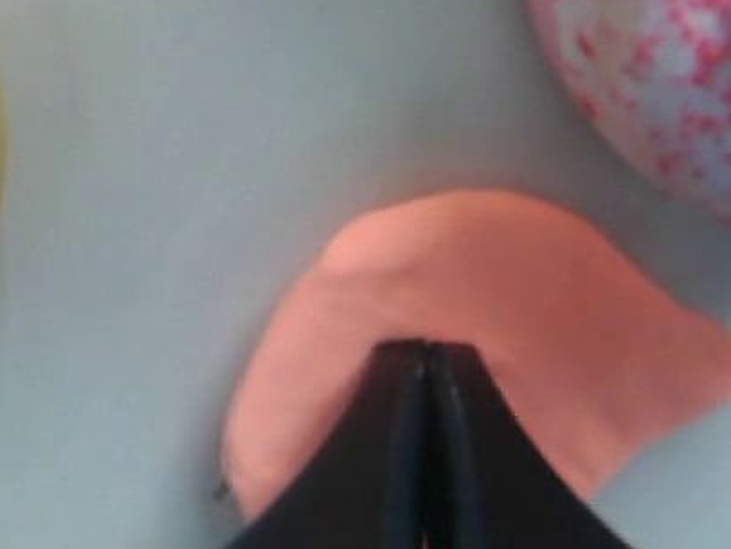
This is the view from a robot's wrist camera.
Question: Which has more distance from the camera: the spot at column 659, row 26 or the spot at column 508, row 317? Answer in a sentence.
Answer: Of the spot at column 508, row 317 and the spot at column 659, row 26, the camera is farther from the spot at column 508, row 317.

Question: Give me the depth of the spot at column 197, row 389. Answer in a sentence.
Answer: Seen from the camera, the spot at column 197, row 389 lies at a depth of 0.130 m.

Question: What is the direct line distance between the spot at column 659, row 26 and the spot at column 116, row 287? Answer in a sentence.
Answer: The spot at column 659, row 26 and the spot at column 116, row 287 sit about 0.079 m from each other.

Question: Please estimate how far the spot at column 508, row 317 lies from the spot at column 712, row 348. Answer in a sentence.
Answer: Between the spot at column 508, row 317 and the spot at column 712, row 348, the distance is 0.030 m.

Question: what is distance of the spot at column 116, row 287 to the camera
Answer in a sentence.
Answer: In camera coordinates, the spot at column 116, row 287 has a depth of 0.123 m.

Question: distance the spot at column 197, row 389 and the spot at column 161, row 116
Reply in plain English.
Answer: Straight-line distance, the spot at column 197, row 389 to the spot at column 161, row 116: 0.040 m.

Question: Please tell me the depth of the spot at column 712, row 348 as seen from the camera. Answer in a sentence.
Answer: The distance between the camera and the spot at column 712, row 348 comes out to 0.124 m.

